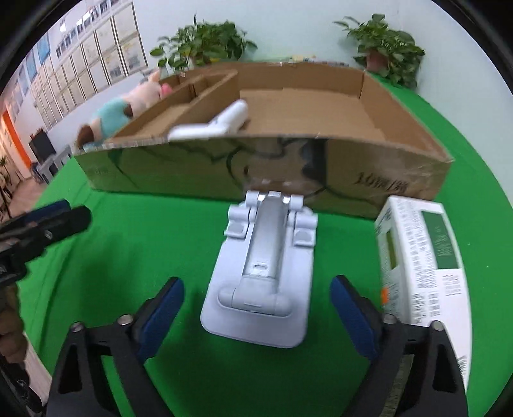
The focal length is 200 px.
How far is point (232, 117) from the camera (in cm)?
21.7
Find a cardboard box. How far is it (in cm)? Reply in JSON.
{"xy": [319, 120], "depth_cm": 25.6}
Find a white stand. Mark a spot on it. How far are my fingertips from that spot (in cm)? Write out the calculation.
Where the fingertips would meet: pixel (258, 275), depth ~ 12.9 cm
White stand: pixel (278, 325), depth ~ 10.3 cm
Forward = object depth - fingertip depth = 10.3 - 12.9 = -2.6 cm
Right of the fingertips ~ 1.2 cm
Down from the fingertips ~ 2.4 cm
Total distance = sqrt(forward**2 + right**2 + down**2) = sqrt((-2.6)**2 + 1.2**2 + 2.4**2) = 3.7 cm
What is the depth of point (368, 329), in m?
0.06
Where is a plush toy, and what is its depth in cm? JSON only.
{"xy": [120, 110], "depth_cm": 18.3}
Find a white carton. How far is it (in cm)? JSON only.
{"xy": [414, 222], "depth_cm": 10.7}
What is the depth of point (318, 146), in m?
0.11
